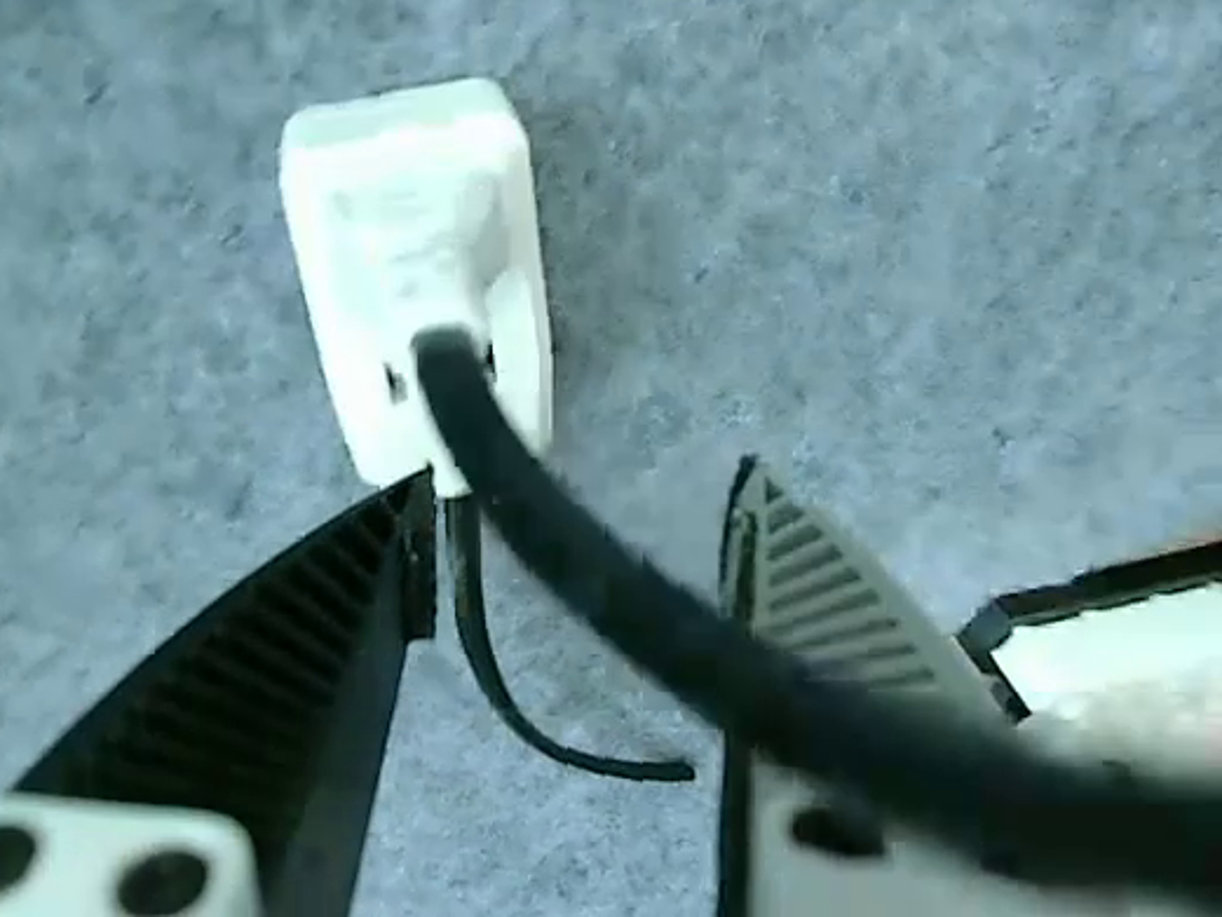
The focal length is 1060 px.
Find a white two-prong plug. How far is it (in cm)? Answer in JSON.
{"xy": [406, 184], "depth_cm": 12.4}
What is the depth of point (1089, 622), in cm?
22.2
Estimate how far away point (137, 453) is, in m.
0.16
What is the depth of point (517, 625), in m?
0.20
